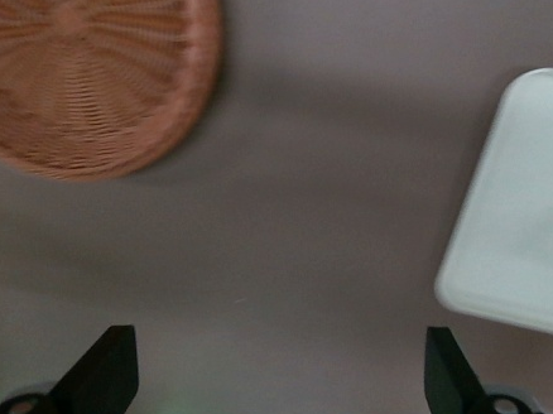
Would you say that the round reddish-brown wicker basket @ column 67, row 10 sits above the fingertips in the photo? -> Yes.
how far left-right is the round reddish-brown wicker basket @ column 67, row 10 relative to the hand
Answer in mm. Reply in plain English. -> 221 millimeters to the left to line up with the round reddish-brown wicker basket @ column 67, row 10.
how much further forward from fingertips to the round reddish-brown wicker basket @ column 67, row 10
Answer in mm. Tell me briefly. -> 319 millimeters along the approach axis.
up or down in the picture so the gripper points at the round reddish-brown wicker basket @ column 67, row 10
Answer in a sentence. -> Camera frame says up.
